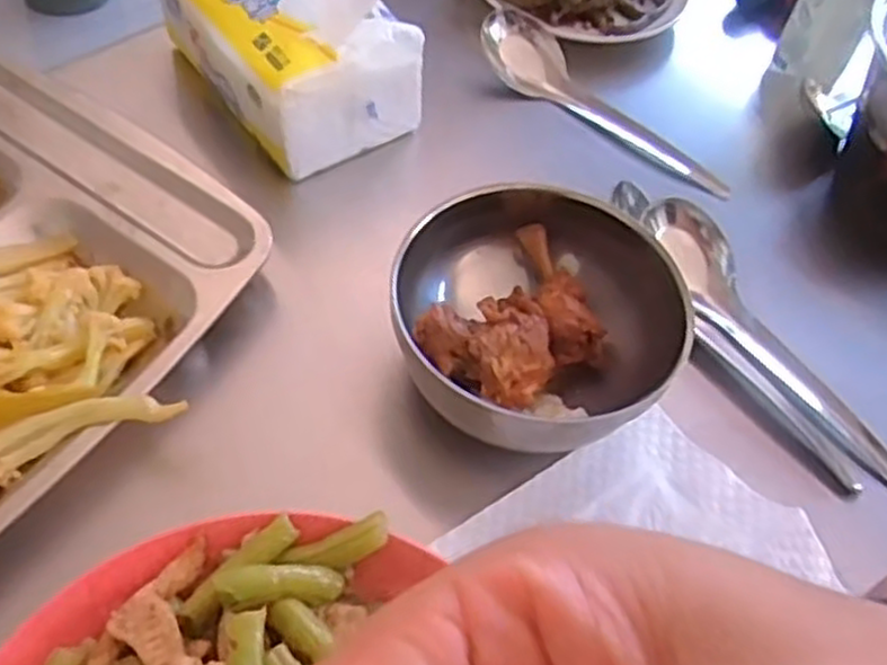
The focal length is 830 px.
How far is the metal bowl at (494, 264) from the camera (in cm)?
36.8
